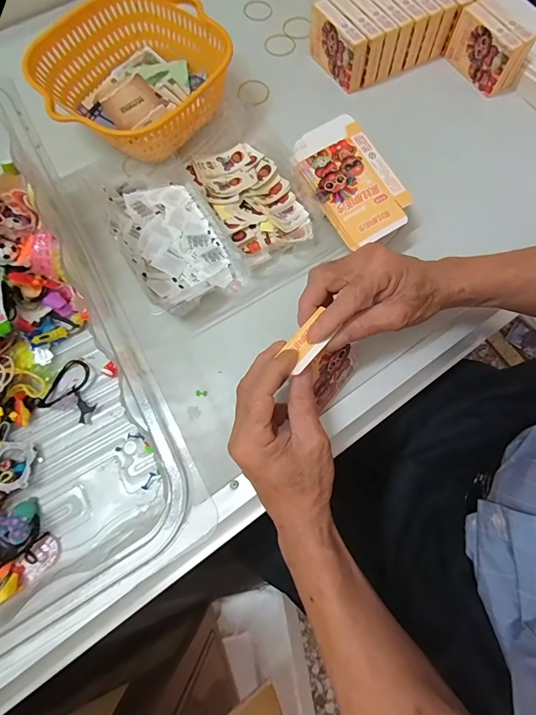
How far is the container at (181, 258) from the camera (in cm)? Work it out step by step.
Edge pixels: (122, 185), (192, 310)
Actual size ≈ 15.5 cm
Apparent size = √((192 - 122)² + (310 - 185)²) = 143 px
Focal length ≈ 380 px
Depth = focal length · actual size / apparent size = 380 · 15.5 / 143 = 41.2 cm
